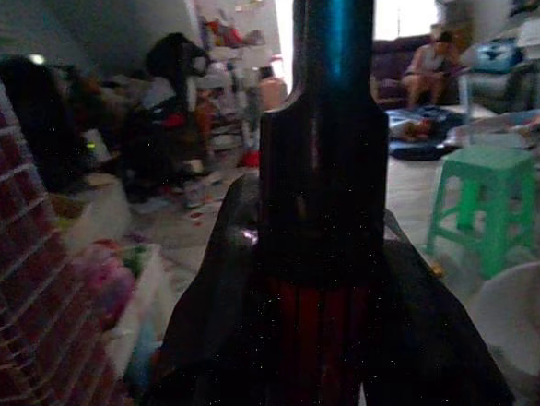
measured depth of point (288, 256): 6.6 cm
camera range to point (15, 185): 48.9 cm
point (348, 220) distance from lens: 6.3 cm
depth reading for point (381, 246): 6.8 cm
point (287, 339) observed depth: 7.2 cm
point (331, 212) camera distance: 6.3 cm
